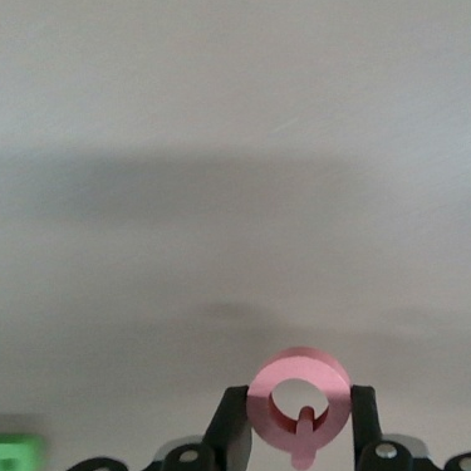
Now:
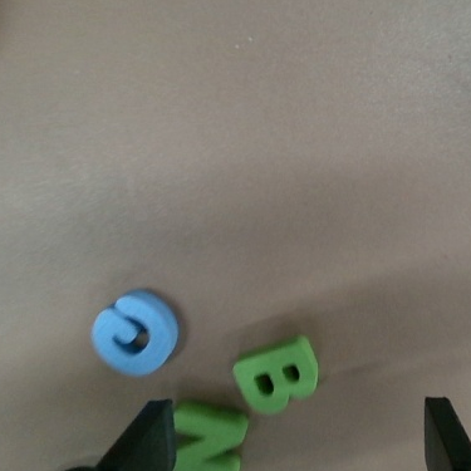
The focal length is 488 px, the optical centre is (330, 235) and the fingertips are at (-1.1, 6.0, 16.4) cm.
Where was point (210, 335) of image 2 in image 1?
out of view
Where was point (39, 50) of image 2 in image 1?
out of view
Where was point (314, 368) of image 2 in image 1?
[31, 466]
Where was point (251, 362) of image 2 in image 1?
out of view
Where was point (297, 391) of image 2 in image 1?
out of view
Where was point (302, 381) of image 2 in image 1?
out of view
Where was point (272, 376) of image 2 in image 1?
out of view
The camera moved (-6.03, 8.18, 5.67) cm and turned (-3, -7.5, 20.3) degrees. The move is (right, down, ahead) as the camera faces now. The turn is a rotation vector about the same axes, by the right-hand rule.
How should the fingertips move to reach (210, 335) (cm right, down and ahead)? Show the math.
Same point in image 1: out of view, so can't triangulate
Depth by eye ≈ 19.6 cm
Right of the camera = (x - centre x) * depth / focal length = (210 - 330) * 19.6 / 488 = -4.8 cm
Down from the camera = (y - centre y) * depth / focal length = (335 - 235) * 19.6 / 488 = 4.0 cm
Offset = (right, down, depth) - fingertips = (-4.8, 4.0, 19.6) - (-1.1, 6.0, 16.4) = (-3.7, -2.0, 3.2) cm
Between the fingers? no
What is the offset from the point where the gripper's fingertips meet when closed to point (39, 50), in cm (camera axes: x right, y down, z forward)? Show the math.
Same point in image 1: out of view, so can't triangulate
Depth by eye ≈ 17.7 cm
Right of the camera ≈ -10.7 cm
Down from the camera ≈ -6.8 cm
Offset = (right, down, depth) - fingertips = (-10.7, -6.8, 17.7) - (-1.1, 6.0, 16.4) = (-9.6, -12.8, 1.3) cm
Between the fingers? no
